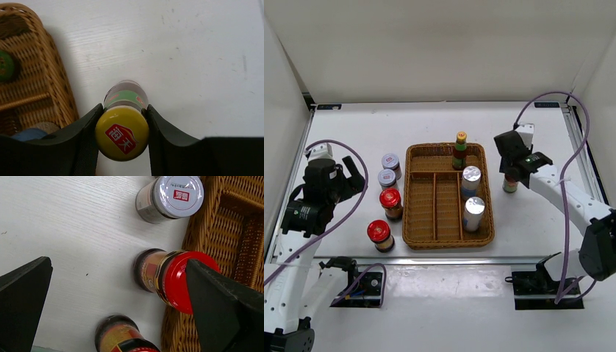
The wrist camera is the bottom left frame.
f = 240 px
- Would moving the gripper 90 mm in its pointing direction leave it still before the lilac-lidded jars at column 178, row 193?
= yes
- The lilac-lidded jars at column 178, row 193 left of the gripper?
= no
